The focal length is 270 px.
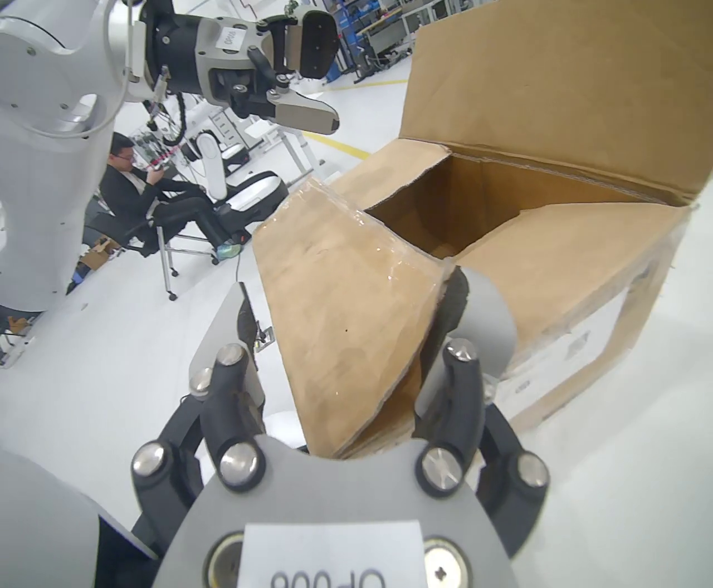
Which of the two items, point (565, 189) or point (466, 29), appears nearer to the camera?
point (565, 189)

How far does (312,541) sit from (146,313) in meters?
2.799

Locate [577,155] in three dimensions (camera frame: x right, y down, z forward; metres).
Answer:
(0.165, -0.089, 0.177)

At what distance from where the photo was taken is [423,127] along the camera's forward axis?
12.08 inches

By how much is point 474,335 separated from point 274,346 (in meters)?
1.342

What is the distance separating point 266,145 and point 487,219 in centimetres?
507.5

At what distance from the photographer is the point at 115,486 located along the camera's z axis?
1.180m

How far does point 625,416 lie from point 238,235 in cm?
239.1

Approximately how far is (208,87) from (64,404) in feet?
9.399

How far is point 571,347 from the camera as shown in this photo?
5.85 inches

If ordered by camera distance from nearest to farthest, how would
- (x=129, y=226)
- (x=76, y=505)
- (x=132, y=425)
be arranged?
(x=76, y=505)
(x=132, y=425)
(x=129, y=226)

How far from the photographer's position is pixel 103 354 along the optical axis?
2139 mm

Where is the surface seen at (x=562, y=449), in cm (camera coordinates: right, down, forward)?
(17.8, 13.7, 20.1)

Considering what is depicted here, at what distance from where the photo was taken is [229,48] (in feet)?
0.632

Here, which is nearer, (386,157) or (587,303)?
(587,303)

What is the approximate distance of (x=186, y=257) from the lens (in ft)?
9.001

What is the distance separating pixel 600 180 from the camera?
6.60 inches

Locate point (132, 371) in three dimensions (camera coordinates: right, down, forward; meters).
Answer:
(-1.444, 0.614, 1.767)

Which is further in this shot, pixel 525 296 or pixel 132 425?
pixel 132 425

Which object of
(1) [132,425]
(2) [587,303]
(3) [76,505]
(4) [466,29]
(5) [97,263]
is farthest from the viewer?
(5) [97,263]

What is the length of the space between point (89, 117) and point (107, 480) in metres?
1.800

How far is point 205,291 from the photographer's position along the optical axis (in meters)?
2.057

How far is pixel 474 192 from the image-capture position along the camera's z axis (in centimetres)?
28.2
